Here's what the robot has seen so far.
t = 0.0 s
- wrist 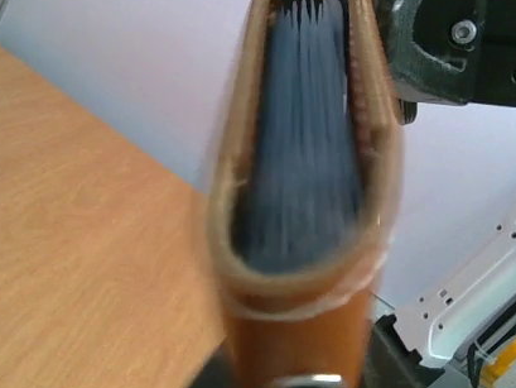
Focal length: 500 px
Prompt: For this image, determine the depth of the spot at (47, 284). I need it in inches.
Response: About 20.2 in.

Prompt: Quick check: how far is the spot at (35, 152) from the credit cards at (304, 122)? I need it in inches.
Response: My estimate is 26.4 in.

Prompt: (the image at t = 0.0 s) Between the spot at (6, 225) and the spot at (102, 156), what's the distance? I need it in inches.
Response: It comes to 8.7 in.

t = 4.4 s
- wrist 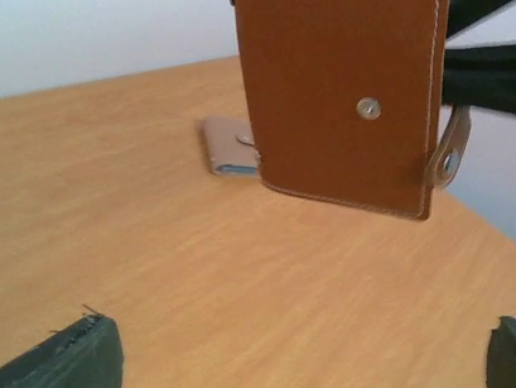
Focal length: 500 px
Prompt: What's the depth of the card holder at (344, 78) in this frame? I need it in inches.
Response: Close to 6.6 in.

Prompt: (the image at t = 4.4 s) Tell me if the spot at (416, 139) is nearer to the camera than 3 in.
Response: No.

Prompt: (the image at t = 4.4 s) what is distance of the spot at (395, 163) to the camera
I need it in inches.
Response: The spot at (395, 163) sits about 7.1 in away.

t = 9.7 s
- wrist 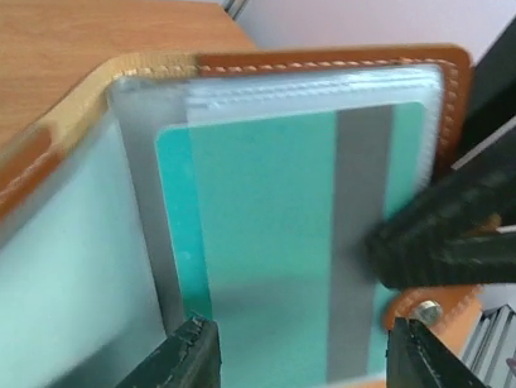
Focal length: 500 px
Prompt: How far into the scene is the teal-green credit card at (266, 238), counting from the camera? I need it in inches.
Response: Roughly 4.0 in from the viewpoint.

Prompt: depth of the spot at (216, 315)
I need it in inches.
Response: I'd say 4.4 in.

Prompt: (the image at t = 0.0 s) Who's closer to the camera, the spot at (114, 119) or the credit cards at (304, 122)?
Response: I'd say the credit cards at (304, 122).

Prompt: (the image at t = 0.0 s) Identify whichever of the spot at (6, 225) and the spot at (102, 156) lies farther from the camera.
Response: The farther one is the spot at (102, 156).

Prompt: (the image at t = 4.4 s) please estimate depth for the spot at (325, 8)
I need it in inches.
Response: About 6.1 in from the camera.

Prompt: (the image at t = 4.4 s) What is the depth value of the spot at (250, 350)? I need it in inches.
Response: It's 18.3 in away.

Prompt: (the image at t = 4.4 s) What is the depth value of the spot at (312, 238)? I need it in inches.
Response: That's 23.9 in.

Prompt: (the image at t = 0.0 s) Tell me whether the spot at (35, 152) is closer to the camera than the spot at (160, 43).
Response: Yes.

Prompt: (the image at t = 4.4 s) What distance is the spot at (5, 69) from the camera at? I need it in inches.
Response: The camera is 24.3 in from the spot at (5, 69).

